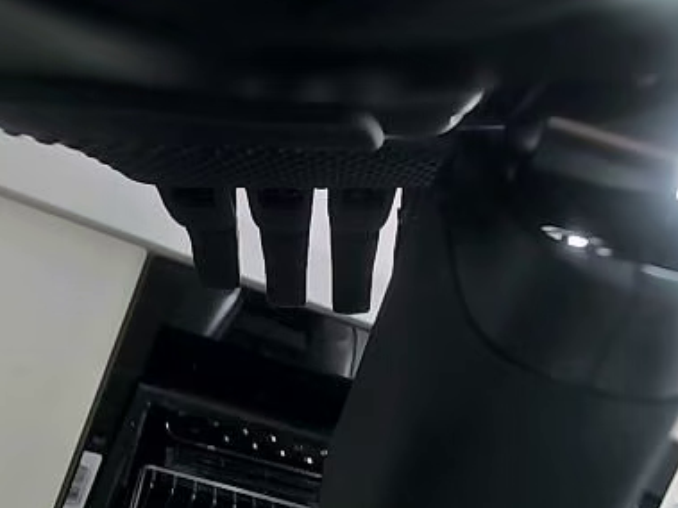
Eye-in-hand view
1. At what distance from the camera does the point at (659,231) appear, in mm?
About 62 mm
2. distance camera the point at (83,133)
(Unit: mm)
About 63 mm
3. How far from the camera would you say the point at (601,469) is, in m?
About 0.065 m
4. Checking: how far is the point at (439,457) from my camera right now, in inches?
About 2.7 in
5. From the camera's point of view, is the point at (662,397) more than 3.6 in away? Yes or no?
No
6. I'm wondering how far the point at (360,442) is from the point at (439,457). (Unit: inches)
About 0.5 in
